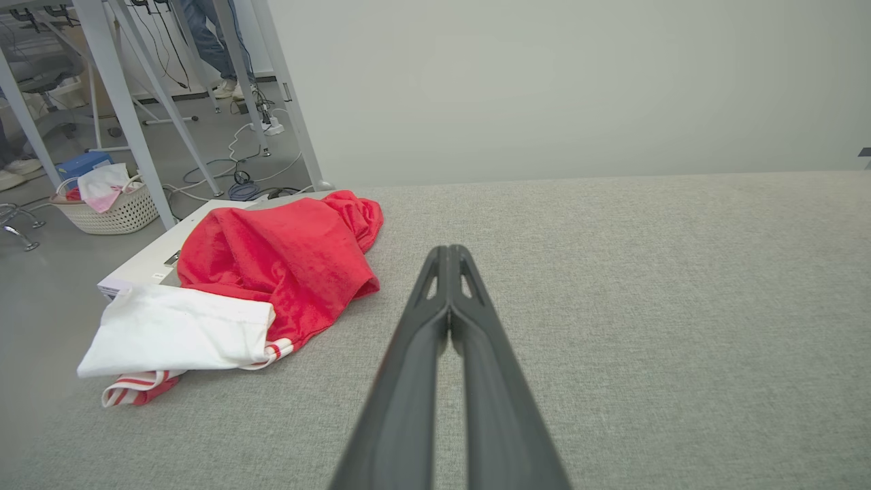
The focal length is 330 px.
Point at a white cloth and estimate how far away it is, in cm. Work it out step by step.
Location: (173, 329)
Opposite edges: (97, 331), (271, 321)
Apparent size = sqrt((271 - 97)^2 + (331 - 321)^2) = 174 px
Real size: about 12.7 cm
Distance from the camera = focal length * real size / apparent size = 330 * 12.7 / 174 = 24.1 cm
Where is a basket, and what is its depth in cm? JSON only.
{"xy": [131, 213], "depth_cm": 109.5}
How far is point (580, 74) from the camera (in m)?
0.578
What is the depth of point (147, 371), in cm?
22.5
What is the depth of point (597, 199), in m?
0.396
